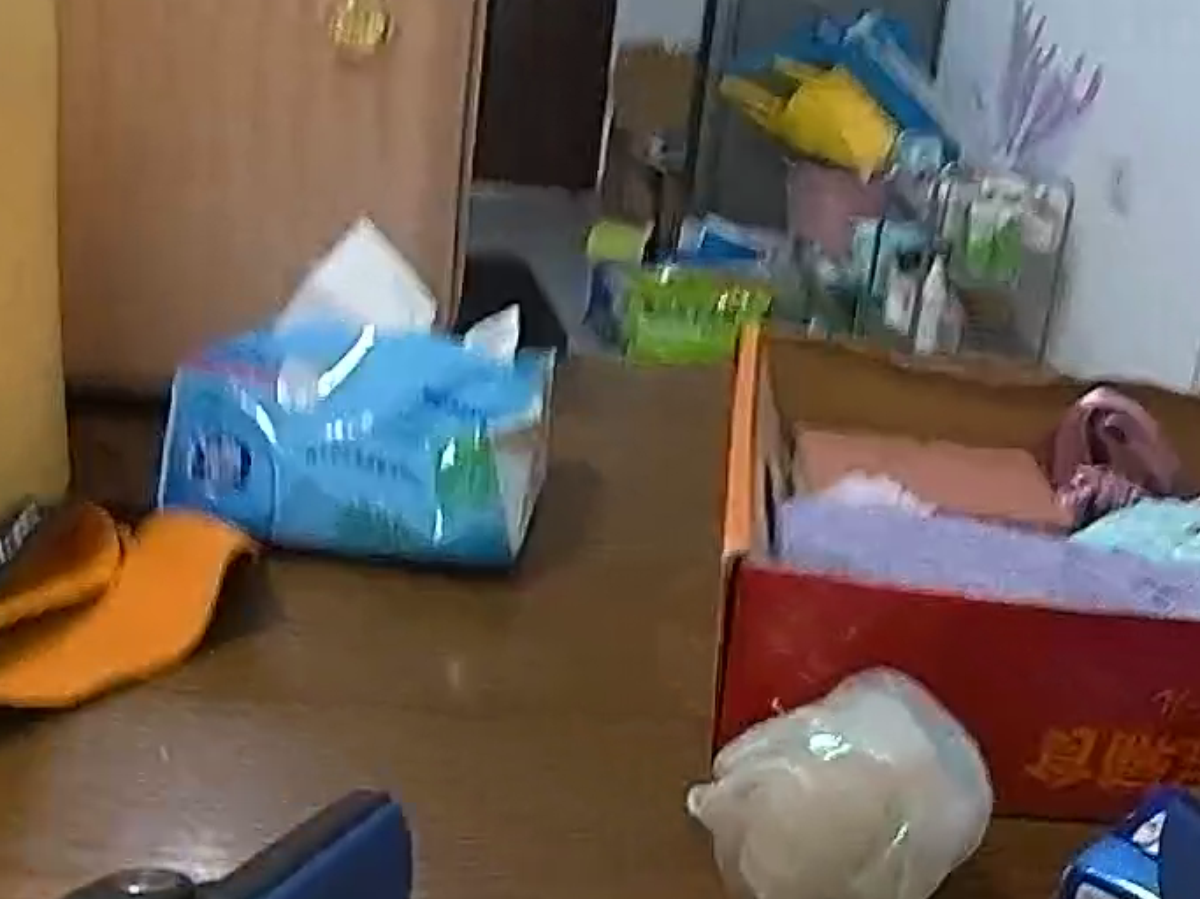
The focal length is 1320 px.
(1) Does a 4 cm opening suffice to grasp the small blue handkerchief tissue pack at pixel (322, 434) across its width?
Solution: No.
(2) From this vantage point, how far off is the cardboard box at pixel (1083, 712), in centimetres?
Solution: 34.7 cm from the camera.
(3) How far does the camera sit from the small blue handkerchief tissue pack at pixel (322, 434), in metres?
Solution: It's about 0.434 m away.
